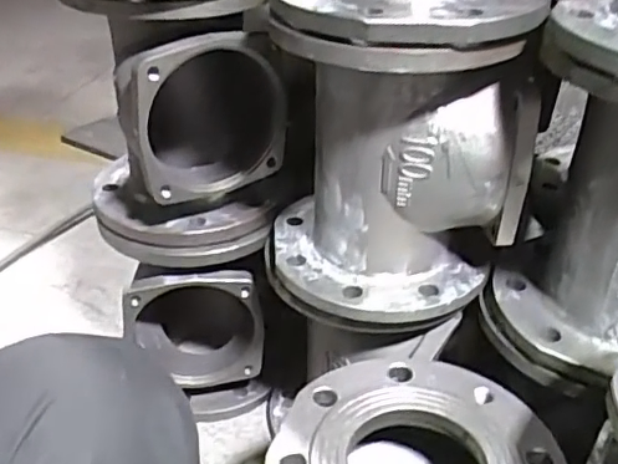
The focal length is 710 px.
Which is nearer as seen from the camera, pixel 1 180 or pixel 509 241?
pixel 509 241

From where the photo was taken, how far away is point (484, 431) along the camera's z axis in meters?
0.529

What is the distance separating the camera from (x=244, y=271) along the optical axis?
2.379 ft

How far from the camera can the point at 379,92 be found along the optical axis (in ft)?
1.742

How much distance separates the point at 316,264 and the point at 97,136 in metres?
0.925

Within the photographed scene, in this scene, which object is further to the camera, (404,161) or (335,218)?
(335,218)

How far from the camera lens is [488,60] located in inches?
19.03

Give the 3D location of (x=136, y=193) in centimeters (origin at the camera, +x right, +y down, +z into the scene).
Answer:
(-18.3, -4.1, 74.5)

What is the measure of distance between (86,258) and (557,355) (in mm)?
764

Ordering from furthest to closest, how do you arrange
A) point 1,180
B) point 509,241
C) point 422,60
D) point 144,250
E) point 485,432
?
point 1,180, point 144,250, point 509,241, point 485,432, point 422,60

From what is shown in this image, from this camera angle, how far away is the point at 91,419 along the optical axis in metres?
0.282

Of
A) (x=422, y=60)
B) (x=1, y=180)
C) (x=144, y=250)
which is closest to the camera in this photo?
(x=422, y=60)

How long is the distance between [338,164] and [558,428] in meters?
0.297

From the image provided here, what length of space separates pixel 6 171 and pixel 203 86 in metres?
0.831

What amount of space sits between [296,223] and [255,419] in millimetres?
270

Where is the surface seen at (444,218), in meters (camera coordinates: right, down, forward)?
(0.111, -0.011, 0.582)

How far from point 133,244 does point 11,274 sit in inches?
20.13

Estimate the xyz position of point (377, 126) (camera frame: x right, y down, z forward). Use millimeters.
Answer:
(54, -83, 558)

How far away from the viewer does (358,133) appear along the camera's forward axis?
1.861 feet

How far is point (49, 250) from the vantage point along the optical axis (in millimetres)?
1125

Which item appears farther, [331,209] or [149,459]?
[331,209]

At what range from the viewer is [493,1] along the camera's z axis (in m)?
0.486

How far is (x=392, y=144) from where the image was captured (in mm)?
545
